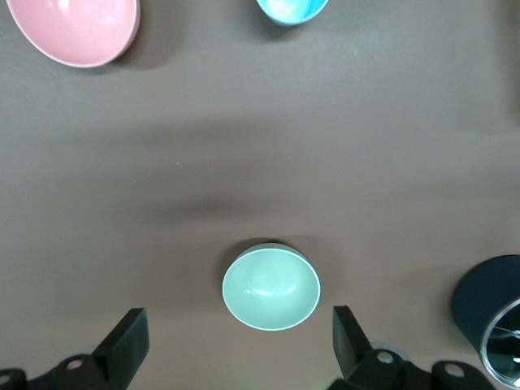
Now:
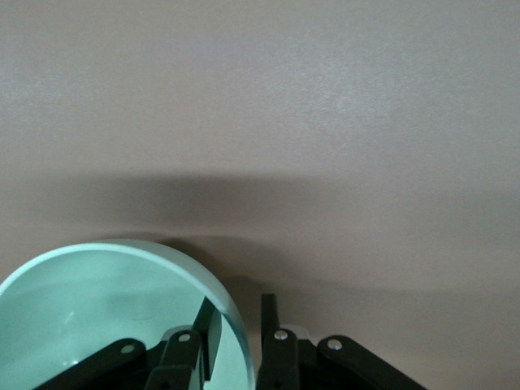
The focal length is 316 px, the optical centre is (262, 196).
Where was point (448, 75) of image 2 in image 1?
[387, 158]
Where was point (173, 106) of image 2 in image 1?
[275, 182]
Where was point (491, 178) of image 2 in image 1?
[408, 195]
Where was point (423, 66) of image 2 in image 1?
[376, 155]
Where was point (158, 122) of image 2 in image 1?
[269, 189]
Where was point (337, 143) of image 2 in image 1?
[344, 189]
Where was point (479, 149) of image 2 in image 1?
[402, 184]
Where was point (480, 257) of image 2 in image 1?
[407, 225]
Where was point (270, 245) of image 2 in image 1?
[320, 231]
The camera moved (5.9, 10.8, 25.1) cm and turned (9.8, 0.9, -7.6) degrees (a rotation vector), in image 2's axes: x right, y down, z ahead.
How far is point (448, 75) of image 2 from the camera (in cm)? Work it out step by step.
Match in image 1: (387, 158)
Lens distortion: small
Corrected for the turn = (387, 158) rotated by (-9.8, -0.9, 7.6) degrees = (381, 229)
Shift in y = 229 - 75 = 154 px
Pixels from centre = 229 - 196 = 33 px
Depth = (focal length * move down - pixels from centre * move ahead) / shift = (316 * 10.8 - 33 * 25.1) / 154 = (3412.8 - 828.3) / 154 = 2584.5 / 154 = 16.8 cm
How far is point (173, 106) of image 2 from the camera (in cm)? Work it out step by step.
Match in image 1: (275, 182)
Lens distortion: small
Corrected for the turn = (275, 182) rotated by (-9.8, -0.9, 7.6) degrees = (268, 238)
Shift in y = 238 - 106 = 132 px
Pixels from centre = 238 - 196 = 42 px
Depth = (focal length * move down - pixels from centre * move ahead) / shift = (316 * 10.8 - 42 * 25.1) / 132 = (3412.8 - 1054.2) / 132 = 2358.6 / 132 = 17.9 cm
